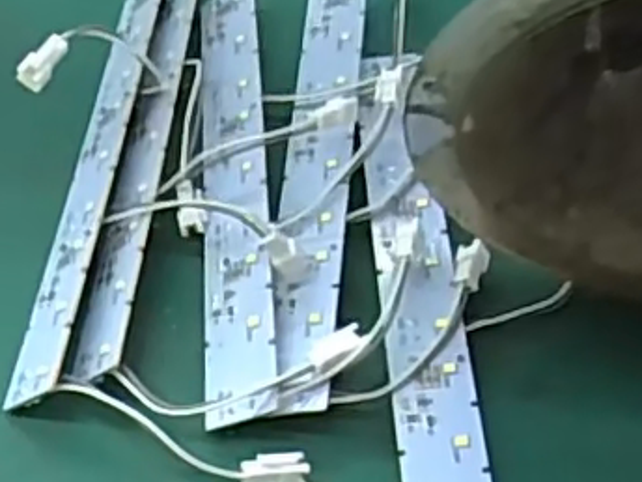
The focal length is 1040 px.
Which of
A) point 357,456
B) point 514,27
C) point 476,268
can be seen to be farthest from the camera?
point 476,268

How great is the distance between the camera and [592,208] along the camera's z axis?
33.4 cm

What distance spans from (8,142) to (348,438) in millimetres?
172

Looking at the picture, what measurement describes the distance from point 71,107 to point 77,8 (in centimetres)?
6.6

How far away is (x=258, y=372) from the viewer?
0.310 meters

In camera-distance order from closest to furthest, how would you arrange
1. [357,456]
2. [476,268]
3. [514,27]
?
1. [514,27]
2. [357,456]
3. [476,268]

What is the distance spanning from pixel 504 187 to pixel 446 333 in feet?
0.156

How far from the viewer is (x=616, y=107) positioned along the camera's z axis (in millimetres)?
333

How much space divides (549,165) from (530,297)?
4.5cm

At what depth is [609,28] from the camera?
32.3 cm

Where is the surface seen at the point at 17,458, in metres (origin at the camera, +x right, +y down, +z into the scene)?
(-0.092, 0.066, 0.306)

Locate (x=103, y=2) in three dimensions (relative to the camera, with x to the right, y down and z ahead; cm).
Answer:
(-9.2, -10.0, 43.9)

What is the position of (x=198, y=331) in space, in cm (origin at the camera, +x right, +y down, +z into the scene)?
(-3.9, 2.9, 32.9)

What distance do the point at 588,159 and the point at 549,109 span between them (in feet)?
0.077

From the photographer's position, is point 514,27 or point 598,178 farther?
point 598,178

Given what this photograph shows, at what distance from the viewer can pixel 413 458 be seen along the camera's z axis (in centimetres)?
30.0

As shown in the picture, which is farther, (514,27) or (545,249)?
(545,249)

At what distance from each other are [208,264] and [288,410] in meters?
0.065

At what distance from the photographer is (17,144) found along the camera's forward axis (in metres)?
0.380

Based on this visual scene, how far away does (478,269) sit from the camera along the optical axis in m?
0.341

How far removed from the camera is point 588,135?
1.081 ft

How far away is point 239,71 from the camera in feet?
1.291
